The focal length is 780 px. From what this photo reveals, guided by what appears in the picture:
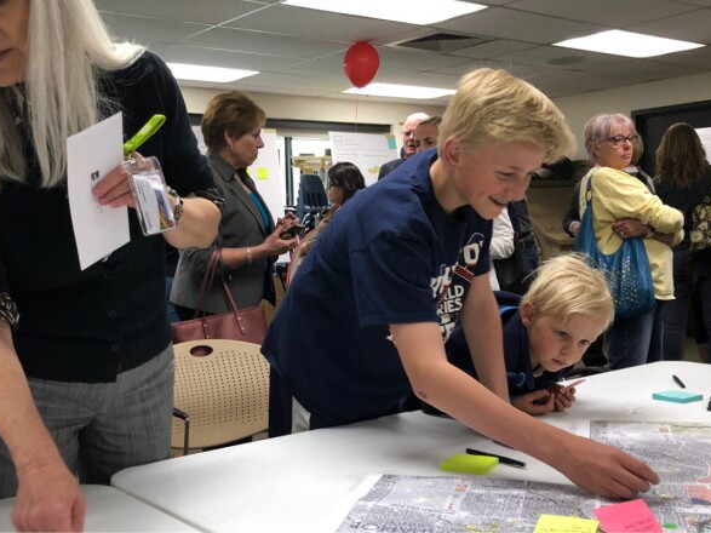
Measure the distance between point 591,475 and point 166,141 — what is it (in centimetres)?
76

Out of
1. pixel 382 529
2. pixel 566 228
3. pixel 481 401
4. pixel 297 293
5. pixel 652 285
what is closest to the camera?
pixel 382 529

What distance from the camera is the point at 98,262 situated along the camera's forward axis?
3.45ft

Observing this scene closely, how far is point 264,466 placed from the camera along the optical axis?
120 centimetres

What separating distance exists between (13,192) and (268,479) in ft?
1.78

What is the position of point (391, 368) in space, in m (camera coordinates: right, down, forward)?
(0.07, 0.19, 1.43)

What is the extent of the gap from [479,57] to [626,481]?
21.2 feet

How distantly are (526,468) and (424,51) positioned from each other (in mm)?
5909

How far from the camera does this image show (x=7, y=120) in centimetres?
101

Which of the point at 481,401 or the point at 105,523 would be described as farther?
the point at 481,401

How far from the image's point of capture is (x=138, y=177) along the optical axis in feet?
3.03

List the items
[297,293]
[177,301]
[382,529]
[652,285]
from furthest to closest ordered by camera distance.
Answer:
[652,285], [177,301], [297,293], [382,529]

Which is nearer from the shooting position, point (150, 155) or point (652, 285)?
point (150, 155)

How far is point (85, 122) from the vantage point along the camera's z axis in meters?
1.01

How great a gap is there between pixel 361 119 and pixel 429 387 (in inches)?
345

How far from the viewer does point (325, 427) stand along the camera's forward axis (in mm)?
1527

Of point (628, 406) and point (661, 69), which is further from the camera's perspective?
point (661, 69)

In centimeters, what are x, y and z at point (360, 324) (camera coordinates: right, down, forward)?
(1, 9, 121)

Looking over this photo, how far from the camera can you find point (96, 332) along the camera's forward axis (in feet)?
3.47

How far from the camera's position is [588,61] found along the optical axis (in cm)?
749

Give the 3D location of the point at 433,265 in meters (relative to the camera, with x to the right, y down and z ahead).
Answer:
(0.13, 0.00, 1.30)

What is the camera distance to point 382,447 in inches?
52.0

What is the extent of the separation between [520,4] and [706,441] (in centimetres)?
446
